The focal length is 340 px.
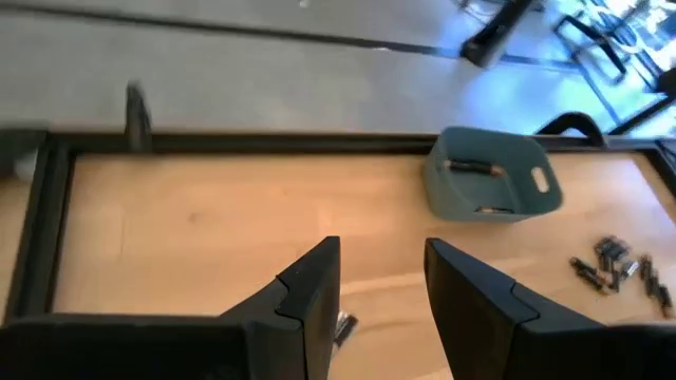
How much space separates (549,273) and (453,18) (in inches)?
92.98

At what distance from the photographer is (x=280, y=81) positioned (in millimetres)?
1573

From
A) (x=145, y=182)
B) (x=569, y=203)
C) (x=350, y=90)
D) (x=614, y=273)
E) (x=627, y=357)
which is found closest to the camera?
(x=627, y=357)

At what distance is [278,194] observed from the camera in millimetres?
353

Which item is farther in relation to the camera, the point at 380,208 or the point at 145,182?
the point at 380,208

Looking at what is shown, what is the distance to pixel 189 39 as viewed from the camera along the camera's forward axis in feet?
4.99

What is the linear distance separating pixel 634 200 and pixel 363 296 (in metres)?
0.49

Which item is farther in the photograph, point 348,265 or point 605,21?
point 605,21

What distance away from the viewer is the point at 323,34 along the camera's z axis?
182.9cm

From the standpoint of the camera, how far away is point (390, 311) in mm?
331

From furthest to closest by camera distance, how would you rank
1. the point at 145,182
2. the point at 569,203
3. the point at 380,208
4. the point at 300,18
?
the point at 300,18, the point at 569,203, the point at 380,208, the point at 145,182

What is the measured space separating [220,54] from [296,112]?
441 millimetres

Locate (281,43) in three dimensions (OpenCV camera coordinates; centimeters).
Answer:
(-29.7, -74.5, 169.4)

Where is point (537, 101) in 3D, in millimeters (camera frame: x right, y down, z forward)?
(1253, -587, 2169)

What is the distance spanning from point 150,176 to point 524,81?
97.15 inches

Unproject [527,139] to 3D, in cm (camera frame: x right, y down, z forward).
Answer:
(23.1, -6.7, 42.1)

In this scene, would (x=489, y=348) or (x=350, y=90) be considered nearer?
(x=489, y=348)

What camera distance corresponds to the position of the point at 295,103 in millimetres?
1538

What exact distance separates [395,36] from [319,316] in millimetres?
2194

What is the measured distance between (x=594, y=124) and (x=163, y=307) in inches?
24.58

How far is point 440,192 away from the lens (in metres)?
0.38

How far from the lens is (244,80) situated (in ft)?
4.95

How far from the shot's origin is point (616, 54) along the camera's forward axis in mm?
2656
